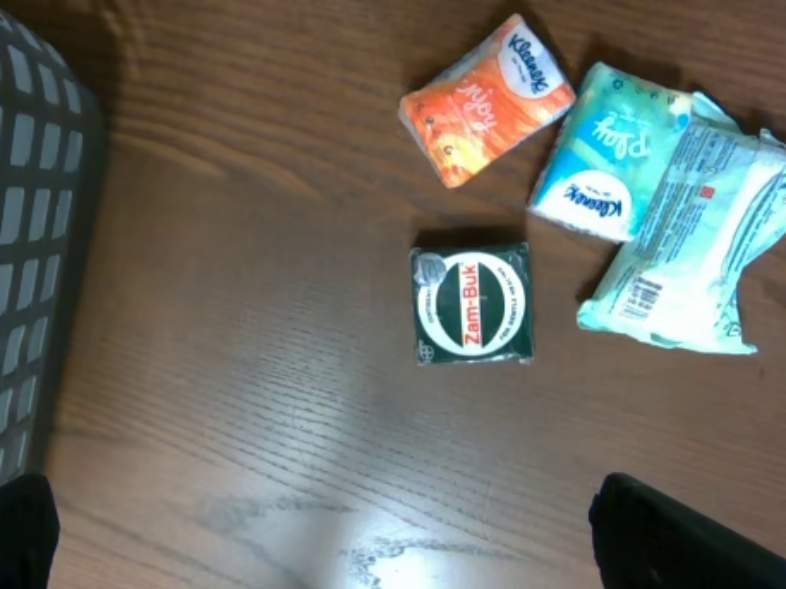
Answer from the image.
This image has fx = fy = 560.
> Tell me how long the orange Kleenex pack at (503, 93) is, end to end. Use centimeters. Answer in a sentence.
Along its longest axis, the orange Kleenex pack at (503, 93) measures 7 cm.
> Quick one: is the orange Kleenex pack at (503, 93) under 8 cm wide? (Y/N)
Y
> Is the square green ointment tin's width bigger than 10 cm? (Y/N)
N
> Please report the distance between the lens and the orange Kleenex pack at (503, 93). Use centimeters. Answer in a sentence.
In this image, the depth of the orange Kleenex pack at (503, 93) is roughly 27 cm.
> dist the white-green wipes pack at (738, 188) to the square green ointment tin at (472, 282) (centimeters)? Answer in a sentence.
A straight line from the white-green wipes pack at (738, 188) to the square green ointment tin at (472, 282) would be 13 cm long.
